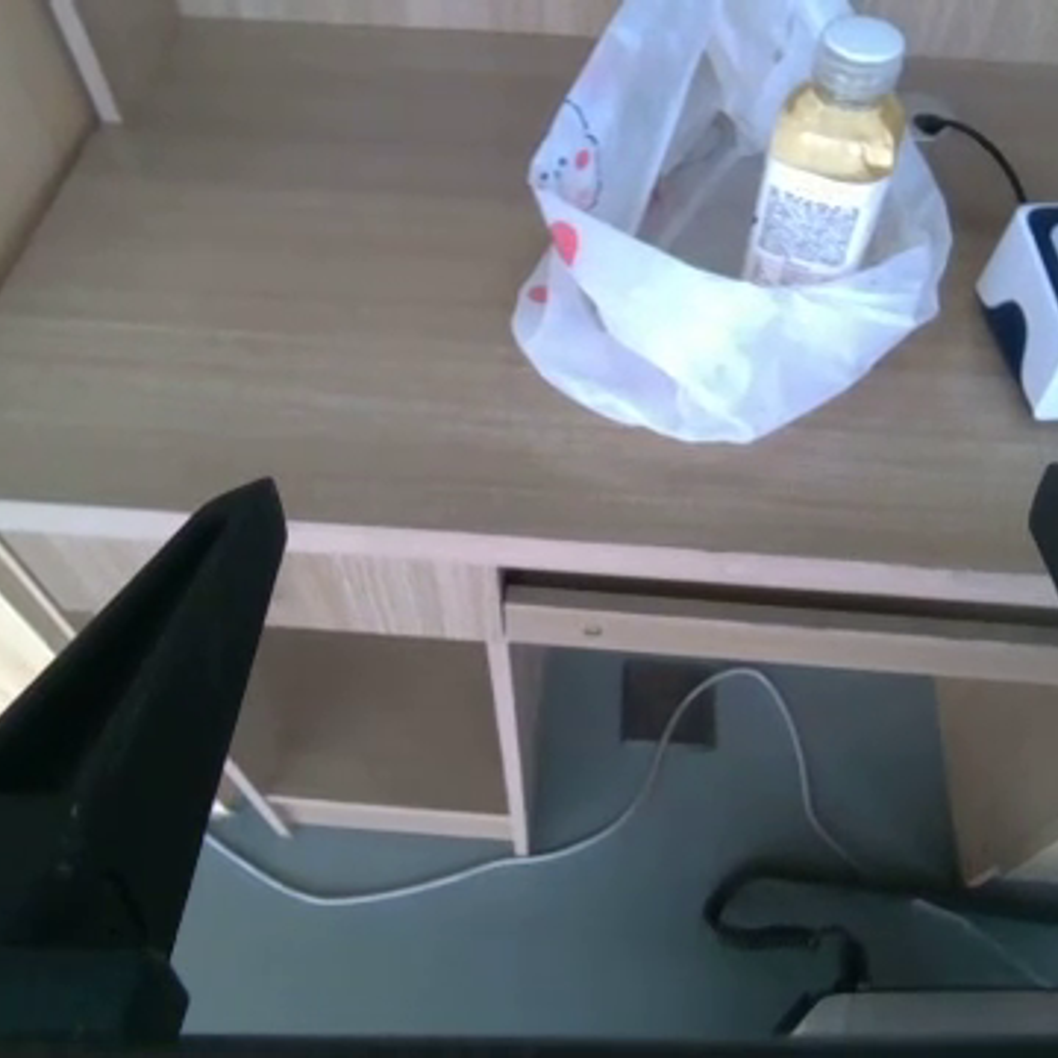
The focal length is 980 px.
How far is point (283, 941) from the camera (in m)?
1.047
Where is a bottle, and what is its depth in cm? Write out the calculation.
Location: (836, 148)
Edges: (775, 136), (889, 175)
Size in the image = √((889 − 775)² + (175 − 136)²) = 120 px
Real size ≈ 5.7 cm
Depth = focal length × real size ÷ size in the image = 980 × 5.7 ÷ 120 = 46.5 cm
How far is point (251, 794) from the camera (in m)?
0.982
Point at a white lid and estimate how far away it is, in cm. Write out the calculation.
Location: (862, 72)
Edges: (817, 51), (901, 65)
Size in the image = √((901 − 817)² + (65 − 51)²) = 85 px
Real size ≈ 3.7 cm
Depth = focal length × real size ÷ size in the image = 980 × 3.7 ÷ 85 = 42.7 cm
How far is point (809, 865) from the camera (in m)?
1.085
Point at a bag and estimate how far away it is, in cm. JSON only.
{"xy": [697, 354], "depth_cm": 47.4}
